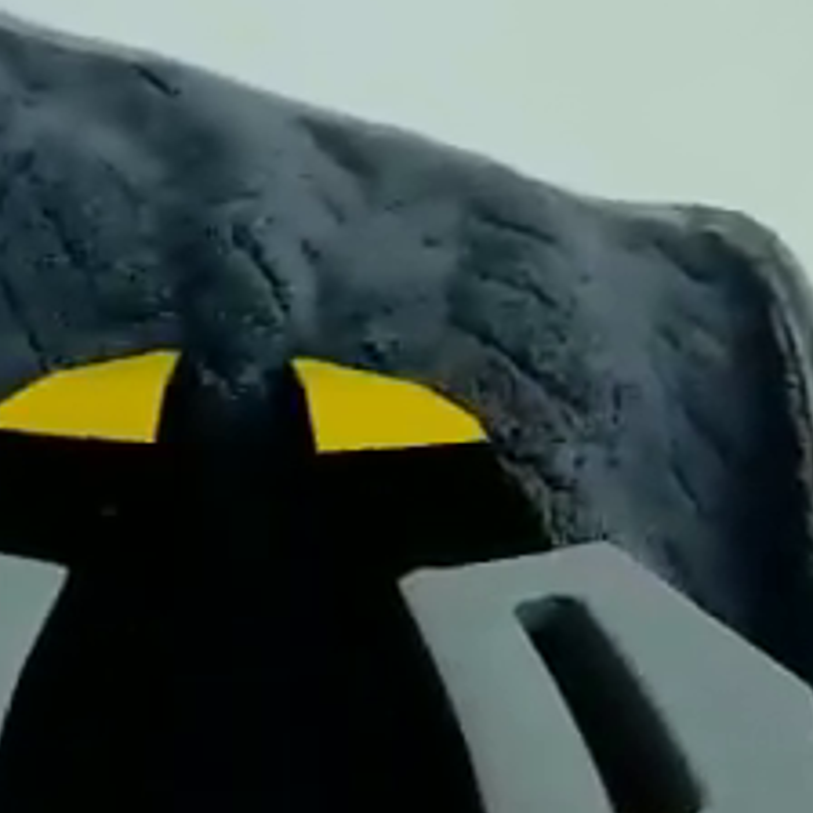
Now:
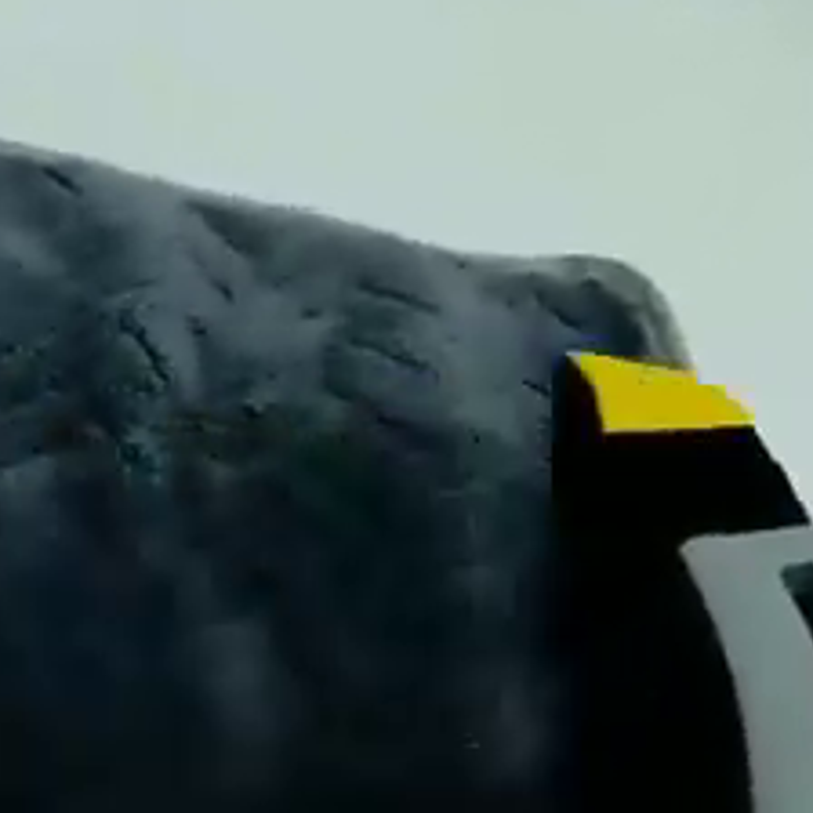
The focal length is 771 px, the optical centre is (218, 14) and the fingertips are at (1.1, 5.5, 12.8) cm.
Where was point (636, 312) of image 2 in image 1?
[762, 266]
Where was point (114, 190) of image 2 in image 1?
[213, 95]
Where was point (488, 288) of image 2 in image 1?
[606, 230]
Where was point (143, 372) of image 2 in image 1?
[261, 299]
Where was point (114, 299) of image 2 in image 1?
[222, 210]
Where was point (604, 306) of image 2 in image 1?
[726, 260]
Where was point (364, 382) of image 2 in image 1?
[495, 321]
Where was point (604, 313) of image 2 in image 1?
[727, 268]
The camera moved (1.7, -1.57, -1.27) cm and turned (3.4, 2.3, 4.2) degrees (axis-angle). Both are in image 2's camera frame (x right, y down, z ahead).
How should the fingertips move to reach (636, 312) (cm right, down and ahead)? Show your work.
Match in image 1: (762, 266)
Lens distortion: too large to triangulate
Depth by eye ≈ 15.7 cm
Right of the camera ≈ 10.1 cm
Down from the camera ≈ 7.2 cm
Offset = (right, down, depth) − fingertips = (10.1, 7.2, 15.7) − (1.1, 5.5, 12.8) = (9.0, 1.7, 2.9) cm
Between the fingers? no
